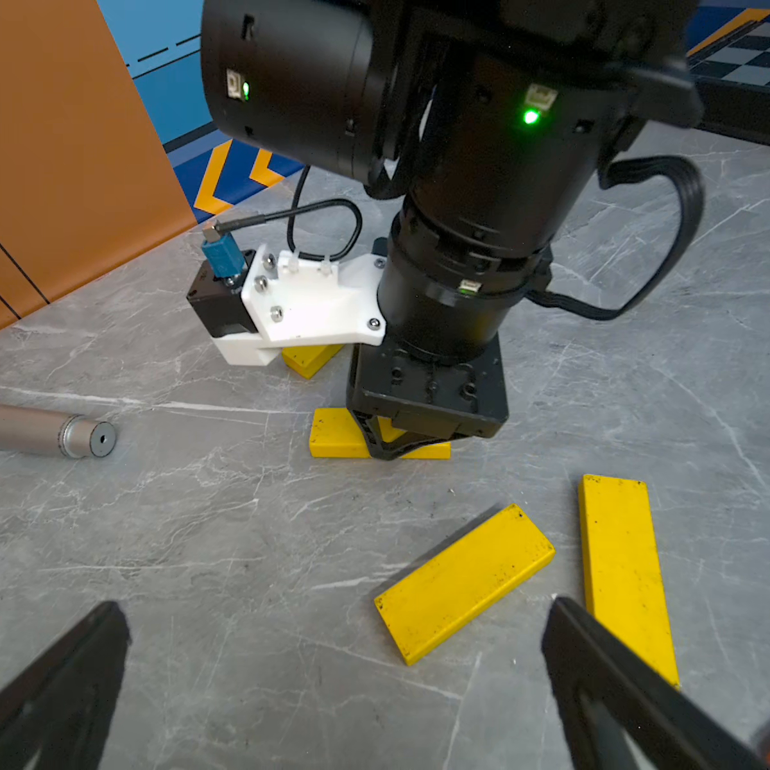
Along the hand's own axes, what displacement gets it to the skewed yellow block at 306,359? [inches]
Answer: left 1.0, down 2.0 and forward 9.4
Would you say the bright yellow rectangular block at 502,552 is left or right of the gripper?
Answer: right
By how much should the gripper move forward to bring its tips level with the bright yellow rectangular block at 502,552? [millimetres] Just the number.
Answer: 97
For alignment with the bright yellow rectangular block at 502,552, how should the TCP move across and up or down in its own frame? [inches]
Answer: right 3.3 and down 3.4
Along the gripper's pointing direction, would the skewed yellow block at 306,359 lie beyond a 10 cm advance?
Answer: Yes
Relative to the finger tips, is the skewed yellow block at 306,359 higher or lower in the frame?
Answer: Higher
